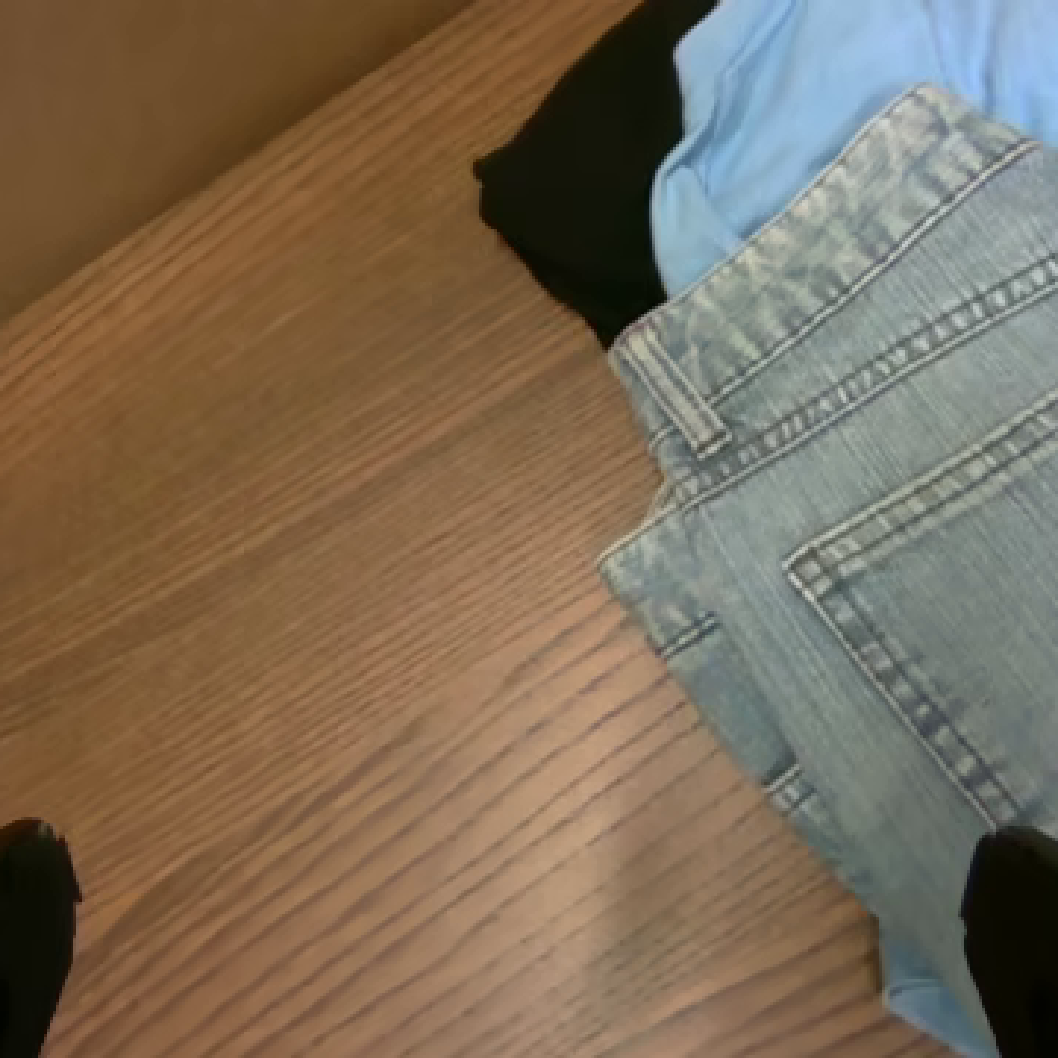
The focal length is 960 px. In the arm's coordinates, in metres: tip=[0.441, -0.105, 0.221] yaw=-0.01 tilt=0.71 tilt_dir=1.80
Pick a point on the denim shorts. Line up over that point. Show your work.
Denim shorts: at (1056, 589)
Going straight down, the gripper lands at: (661, 808)
Gap right in the picture ≈ 0.110 m
Gap up in the picture ≈ 0.058 m
Picture right, in the arm's axes = (cos(yaw), sin(yaw)) = (cos(-0.01), sin(-0.01)) = (1.000, -0.010)
Picture up, in the arm's axes = (-sin(yaw), cos(yaw)) = (0.010, 1.000)
Move = gap right · picture right + gap up · picture up = 0.110 · (1.000, -0.010) + 0.058 · (0.010, 1.000) = (0.111, 0.057) m
Goal = tip + move = (0.441, -0.105) + (0.111, 0.057) = (0.552, -0.048) m
Length of the move = √(0.111² + 0.057²) = 0.125 m
Lined up to begin with (within 0.02 m)? 0.125 ≥ 0.02, so no
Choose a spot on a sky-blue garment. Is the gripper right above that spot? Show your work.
Sky-blue garment: at (821, 86)
Going straight down, the gripper lands at: (661, 808)
Gap right in the picture ≈ 0.063 m
Gap up in the picture ≈ 0.228 m
Picture right, in the arm's axes = (cos(yaw), sin(yaw)) = (cos(-0.01), sin(-0.01)) = (1.000, -0.010)
Picture up, in the arm's axes = (-sin(yaw), cos(yaw)) = (0.010, 1.000)
Move = gap right · picture right + gap up · picture up = 0.063 · (1.000, -0.010) + 0.228 · (0.010, 1.000) = (0.065, 0.227) m
Goal = tip + move = (0.441, -0.105) + (0.065, 0.227) = (0.506, 0.122) m
Length of the move = √(0.065² + 0.227²) = 0.236 m
Lined up (within 0.02 m)? 0.236 ≥ 0.02, so no
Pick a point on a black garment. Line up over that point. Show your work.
Black garment: at (571, 192)
Going straight down, the gripper lands at: (661, 808)
Gap right in the picture ≈ -0.023 m
Gap up in the picture ≈ 0.212 m
Picture right, in the arm's axes = (cos(yaw), sin(yaw)) = (cos(-0.01), sin(-0.01)) = (1.000, -0.010)
Picture up, in the arm's axes = (-sin(yaw), cos(yaw)) = (0.010, 1.000)
Move = gap right · picture right + gap up · picture up = -0.023 · (1.000, -0.010) + 0.212 · (0.010, 1.000) = (-0.021, 0.212) m
Goal = tip + move = (0.441, -0.105) + (-0.021, 0.212) = (0.420, 0.107) m
Length of the move = √((-0.021)² + 0.212²) = 0.213 m
Lined up to begin with (within 0.02 m)? 0.213 ≥ 0.02, so no
